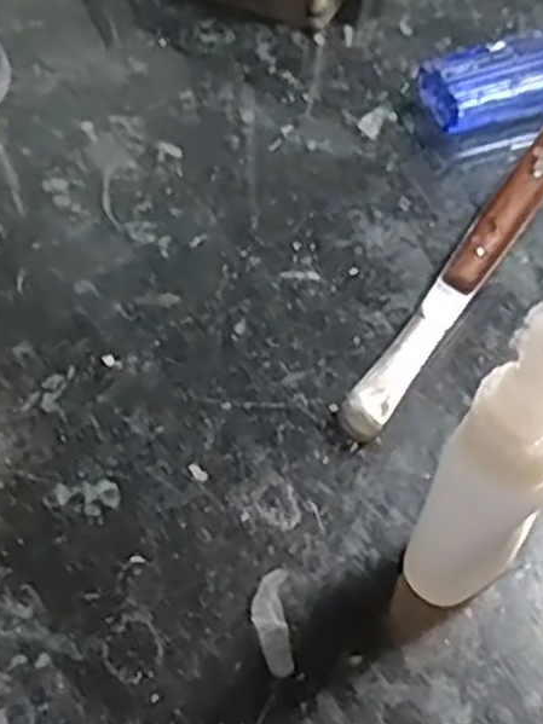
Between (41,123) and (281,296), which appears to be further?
(41,123)

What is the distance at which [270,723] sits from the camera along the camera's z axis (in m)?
0.178

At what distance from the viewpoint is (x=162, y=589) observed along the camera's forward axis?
195 millimetres

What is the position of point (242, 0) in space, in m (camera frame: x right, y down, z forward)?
(-0.009, -0.116, 0.301)

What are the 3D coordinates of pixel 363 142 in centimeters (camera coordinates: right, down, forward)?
(2.7, -6.4, 27.2)

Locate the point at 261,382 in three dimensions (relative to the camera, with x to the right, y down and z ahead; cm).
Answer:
(-0.2, 0.5, 22.6)

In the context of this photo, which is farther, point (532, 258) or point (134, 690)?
point (532, 258)

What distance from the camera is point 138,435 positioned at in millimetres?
218

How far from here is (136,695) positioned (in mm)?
181

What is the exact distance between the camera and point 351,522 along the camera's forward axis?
0.204 meters

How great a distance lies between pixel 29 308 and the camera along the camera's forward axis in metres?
0.237

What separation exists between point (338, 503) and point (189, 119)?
0.442 feet

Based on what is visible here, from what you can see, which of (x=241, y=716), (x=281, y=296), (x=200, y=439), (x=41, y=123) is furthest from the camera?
(x=41, y=123)

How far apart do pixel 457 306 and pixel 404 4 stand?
0.128 meters

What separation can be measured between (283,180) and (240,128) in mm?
25

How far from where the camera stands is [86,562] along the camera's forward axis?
199 mm

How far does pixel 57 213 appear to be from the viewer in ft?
0.841

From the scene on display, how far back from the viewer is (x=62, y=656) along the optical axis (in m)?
0.185

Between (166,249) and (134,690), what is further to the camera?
(166,249)

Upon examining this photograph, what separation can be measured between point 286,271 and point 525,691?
121 mm

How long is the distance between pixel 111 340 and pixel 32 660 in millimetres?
84

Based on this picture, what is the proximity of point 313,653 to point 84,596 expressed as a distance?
2.04 inches

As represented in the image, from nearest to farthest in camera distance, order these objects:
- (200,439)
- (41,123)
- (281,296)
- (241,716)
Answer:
(241,716), (200,439), (281,296), (41,123)
